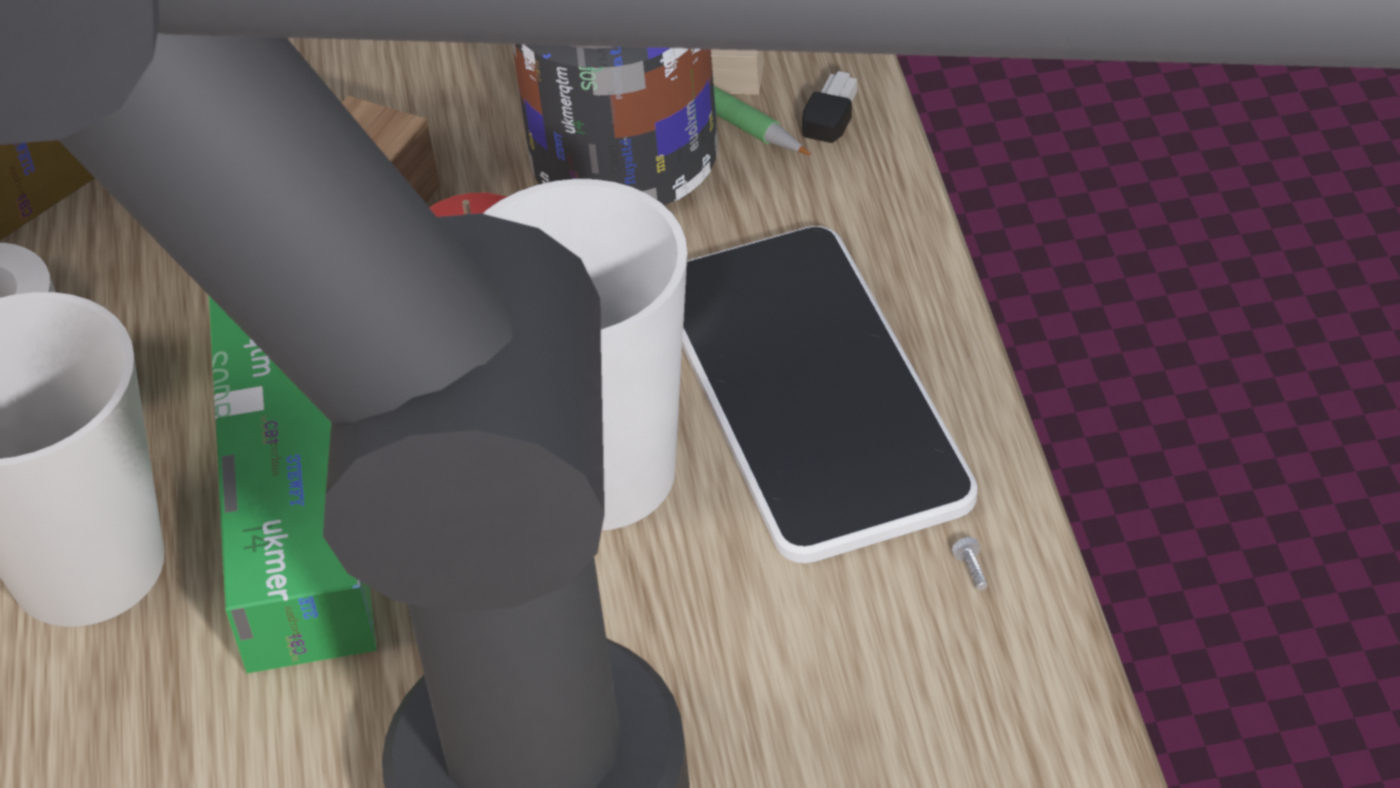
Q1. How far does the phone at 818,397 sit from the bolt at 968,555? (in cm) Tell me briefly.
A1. They're about 9.2cm apart.

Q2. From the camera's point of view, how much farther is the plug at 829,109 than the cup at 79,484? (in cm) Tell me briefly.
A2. Something like 20.6cm.

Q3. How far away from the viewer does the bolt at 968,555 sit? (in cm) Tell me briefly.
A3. About 86.2cm from the camera.

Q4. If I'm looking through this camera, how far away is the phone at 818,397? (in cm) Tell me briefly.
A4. Around 91.5cm.

